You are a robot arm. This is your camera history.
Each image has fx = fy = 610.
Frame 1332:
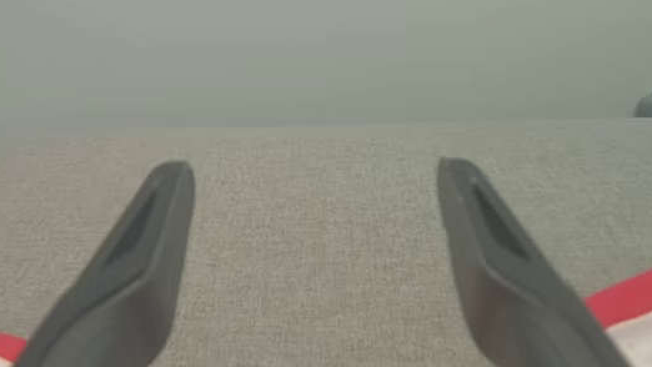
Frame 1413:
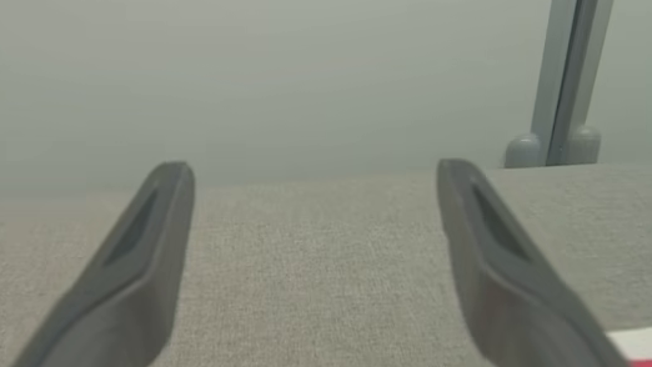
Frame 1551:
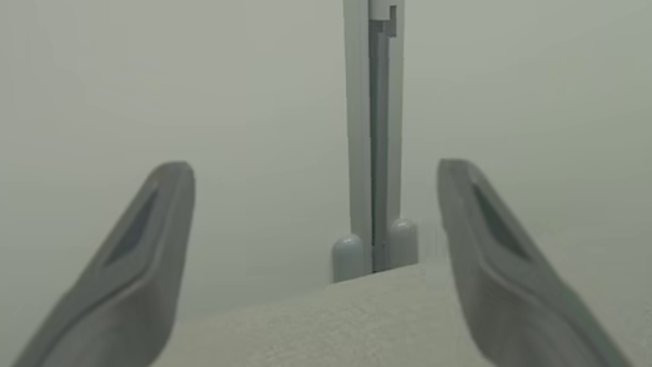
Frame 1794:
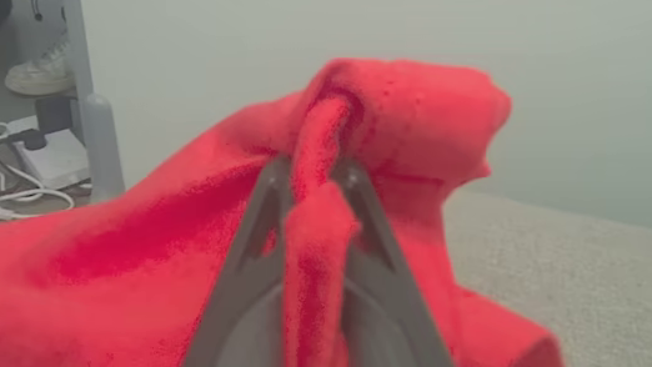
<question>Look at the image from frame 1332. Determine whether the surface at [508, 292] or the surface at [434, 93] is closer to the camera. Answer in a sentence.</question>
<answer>Of the surface at [434, 93] and the surface at [508, 292], the one nearer the lens is the surface at [508, 292].</answer>
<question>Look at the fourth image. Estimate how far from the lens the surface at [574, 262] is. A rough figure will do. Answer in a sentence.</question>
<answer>The estimated depth of the surface at [574, 262] from the camera is 0.36 m.</answer>
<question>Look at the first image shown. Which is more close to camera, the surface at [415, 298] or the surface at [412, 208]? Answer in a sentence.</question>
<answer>Between the surface at [415, 298] and the surface at [412, 208], the one closer to the camera is the surface at [415, 298].</answer>
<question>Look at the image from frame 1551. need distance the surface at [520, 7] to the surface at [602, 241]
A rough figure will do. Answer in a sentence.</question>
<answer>From the surface at [520, 7] to the surface at [602, 241] it is 0.36 m.</answer>
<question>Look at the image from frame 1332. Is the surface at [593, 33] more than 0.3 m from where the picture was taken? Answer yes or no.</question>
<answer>Yes</answer>
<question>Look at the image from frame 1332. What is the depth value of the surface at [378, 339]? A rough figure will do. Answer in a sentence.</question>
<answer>The estimated depth of the surface at [378, 339] from the camera is 0.23 m.</answer>
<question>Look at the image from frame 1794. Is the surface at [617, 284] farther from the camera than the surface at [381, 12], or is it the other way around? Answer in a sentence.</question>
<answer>For the surface at [617, 284] versus the surface at [381, 12], the deeper object is the surface at [381, 12].</answer>
